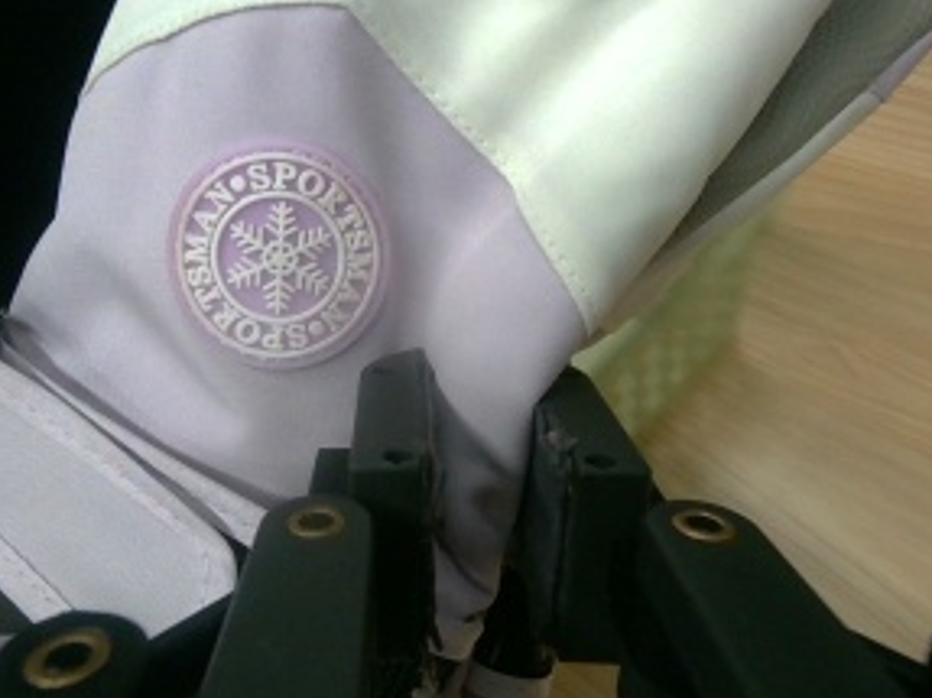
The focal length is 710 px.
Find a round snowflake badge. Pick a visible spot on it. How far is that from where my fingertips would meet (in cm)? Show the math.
Where the fingertips would meet: at (454, 423), depth ≈ 11.2 cm
Round snowflake badge: at (277, 254), depth ≈ 9.1 cm
Ahead = object depth − fingertip depth = 9.1 − 11.2 = -2.1 cm
Right of the fingertips ≈ -2.4 cm
Down from the fingertips ≈ -2.3 cm
Straight-line distance = √(ahead² + right² + down²) = √((-2.1)² + (-2.4)² + (-2.3)²) = 3.9 cm
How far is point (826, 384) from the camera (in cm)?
27.2
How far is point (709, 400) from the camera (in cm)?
28.3
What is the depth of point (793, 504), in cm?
25.3
